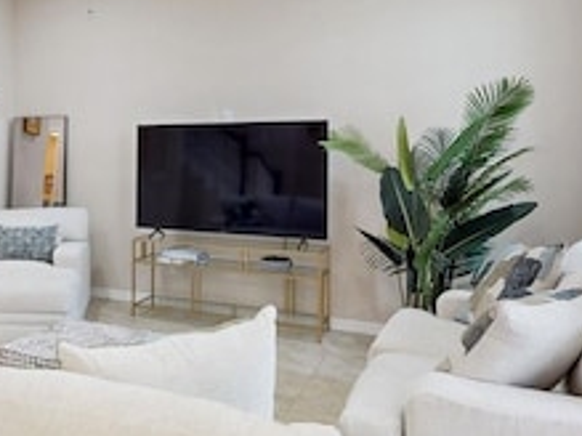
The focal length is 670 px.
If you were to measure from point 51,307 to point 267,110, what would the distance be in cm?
234

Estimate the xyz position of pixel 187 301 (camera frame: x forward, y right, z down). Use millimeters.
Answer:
(5551, -861, 679)

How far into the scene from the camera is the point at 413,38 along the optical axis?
196 inches

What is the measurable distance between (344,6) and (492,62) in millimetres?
1008

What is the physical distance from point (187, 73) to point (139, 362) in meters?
4.30

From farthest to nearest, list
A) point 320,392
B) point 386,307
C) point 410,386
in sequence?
point 386,307, point 320,392, point 410,386

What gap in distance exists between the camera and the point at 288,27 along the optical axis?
5.18 meters

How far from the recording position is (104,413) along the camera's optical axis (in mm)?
1112

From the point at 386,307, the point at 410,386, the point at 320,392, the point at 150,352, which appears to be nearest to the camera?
the point at 150,352

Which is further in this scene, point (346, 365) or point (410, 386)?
point (346, 365)

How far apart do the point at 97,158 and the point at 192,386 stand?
179 inches

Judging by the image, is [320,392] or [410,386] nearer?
[410,386]

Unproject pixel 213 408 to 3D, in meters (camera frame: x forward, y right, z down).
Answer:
(1.12, -0.13, 0.30)

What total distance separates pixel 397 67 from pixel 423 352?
241 cm

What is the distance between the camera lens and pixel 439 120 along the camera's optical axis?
500 centimetres

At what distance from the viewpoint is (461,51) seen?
492cm

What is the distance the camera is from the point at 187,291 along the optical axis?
5576 mm

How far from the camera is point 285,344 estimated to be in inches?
185

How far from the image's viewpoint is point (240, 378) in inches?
62.9

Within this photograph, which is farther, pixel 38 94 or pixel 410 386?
pixel 38 94

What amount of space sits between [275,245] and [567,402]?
10.6 feet

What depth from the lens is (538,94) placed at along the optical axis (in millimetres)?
4833

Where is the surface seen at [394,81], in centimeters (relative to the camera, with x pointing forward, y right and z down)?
(504, 64, -95)
